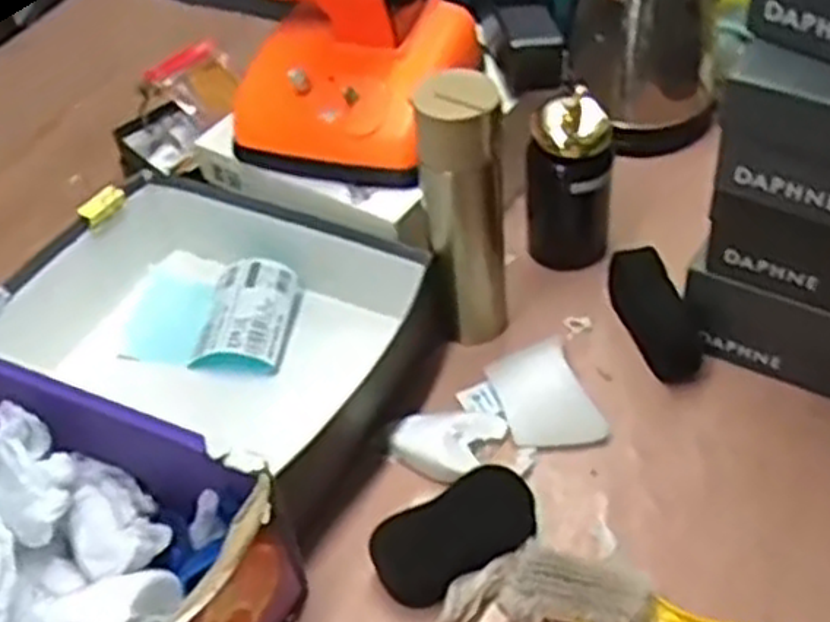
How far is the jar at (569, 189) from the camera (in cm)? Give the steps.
Edge pixels: (575, 85), (575, 271)
Physical size ~ 16.3 cm
Size in the image = 271 - 85 = 186 px
Focal length ~ 970 px
Depth = focal length * physical size / size in the image = 970 * 16.3 / 186 = 85.0 cm
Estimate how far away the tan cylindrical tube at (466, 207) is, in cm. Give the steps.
Edge pixels: (455, 68), (464, 345)
Physical size ~ 22.2 cm
Size in the image = sqrt((464 - 455)**2 + (345 - 68)**2) = 277 px
Depth = focal length * physical size / size in the image = 970 * 22.2 / 277 = 77.7 cm
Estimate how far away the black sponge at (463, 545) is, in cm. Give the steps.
Edge pixels: (379, 579), (532, 493)
Physical size ~ 12.9 cm
Size in the image = sqrt((532 - 379)**2 + (579 - 493)**2) = 176 px
Depth = focal length * physical size / size in the image = 970 * 12.9 / 176 = 71.1 cm
